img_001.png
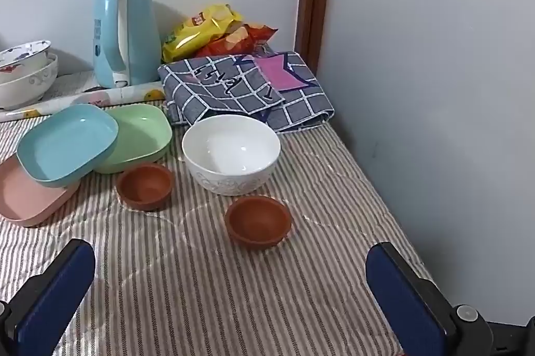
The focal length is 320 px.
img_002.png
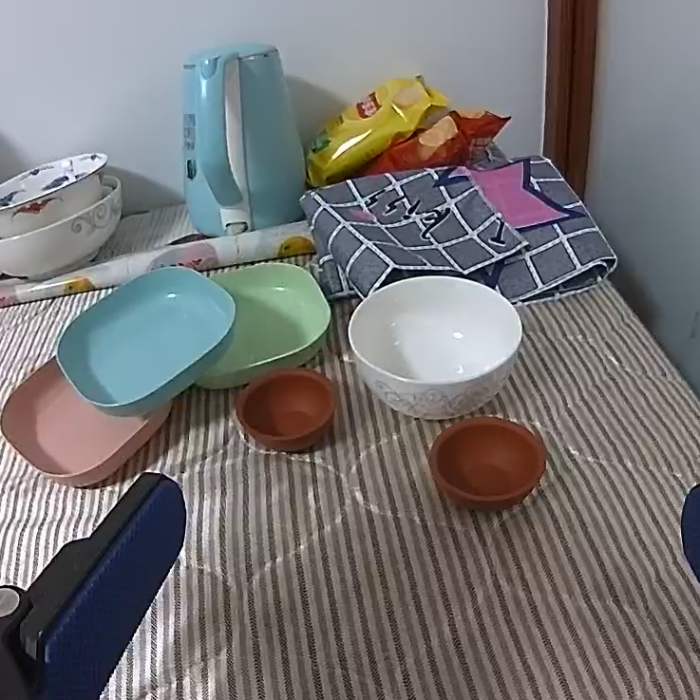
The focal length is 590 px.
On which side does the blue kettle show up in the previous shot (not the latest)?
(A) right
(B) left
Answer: (B) left
